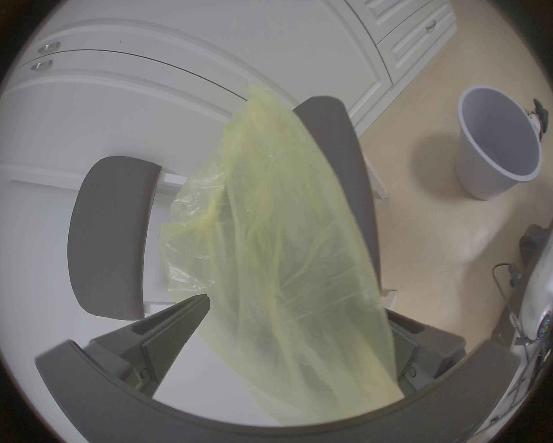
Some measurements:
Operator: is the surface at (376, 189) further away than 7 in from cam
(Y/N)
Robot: Y
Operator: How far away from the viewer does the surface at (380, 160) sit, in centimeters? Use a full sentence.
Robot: The surface at (380, 160) lies at roughly 47.2 cm from the camera.
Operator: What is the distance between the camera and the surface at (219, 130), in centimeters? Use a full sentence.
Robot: The surface at (219, 130) lies at roughly 34.5 cm from the camera.
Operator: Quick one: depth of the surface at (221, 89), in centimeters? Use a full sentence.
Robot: The estimated depth of the surface at (221, 89) from the camera is 26.9 cm.
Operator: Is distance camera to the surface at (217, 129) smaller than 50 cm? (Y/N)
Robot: Y
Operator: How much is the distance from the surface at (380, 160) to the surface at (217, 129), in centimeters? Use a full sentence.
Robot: In the real scene, the surface at (380, 160) and the surface at (217, 129) are separated by 55.1 cm, point to point.
